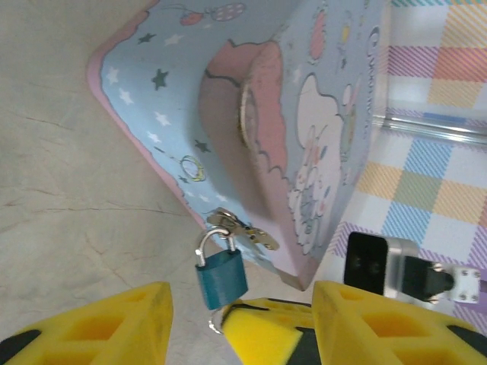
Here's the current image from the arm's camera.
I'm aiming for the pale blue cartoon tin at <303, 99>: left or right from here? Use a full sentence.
Horizontally, the pale blue cartoon tin at <303, 99> is offset from the gripper to the right.
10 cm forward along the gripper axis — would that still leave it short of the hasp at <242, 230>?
No
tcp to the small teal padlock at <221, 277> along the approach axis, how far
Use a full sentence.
Counting only the direction the gripper points, the small teal padlock at <221, 277> is ahead of the jaw tips by 4 cm.
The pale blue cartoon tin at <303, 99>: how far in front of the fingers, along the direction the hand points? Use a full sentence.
Moving straight along its axis, the tool tip reaches the level of the pale blue cartoon tin at <303, 99> after 4 cm.
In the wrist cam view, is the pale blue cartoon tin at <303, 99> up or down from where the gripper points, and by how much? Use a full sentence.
In the gripper's frame, the pale blue cartoon tin at <303, 99> sits relative to its pointing line, up or down, at 5 cm up.
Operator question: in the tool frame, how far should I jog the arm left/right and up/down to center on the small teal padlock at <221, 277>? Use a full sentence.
The alignment correction needed for the small teal padlock at <221, 277> in the gripper frame is 1 cm left and 3 cm down.
